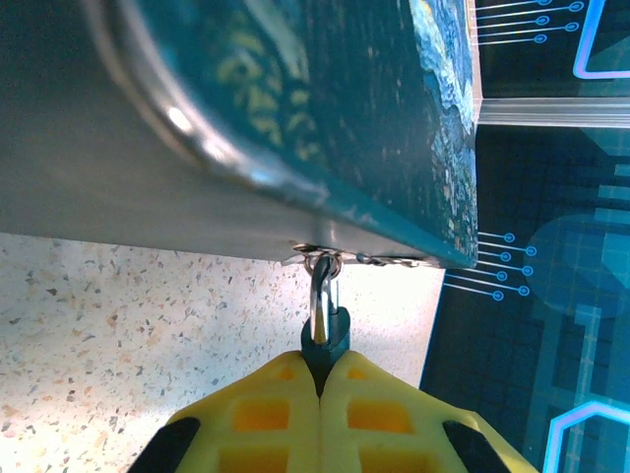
the spot at x=585, y=337 ↔ the spot at x=333, y=265 distance (centimeters):
70
the spot at x=333, y=265 range from camera (centimeters):
9
the spot at x=29, y=273 distance from viewpoint (centimeters):
10
camera depth of the spot at x=18, y=381 (centimeters):
10
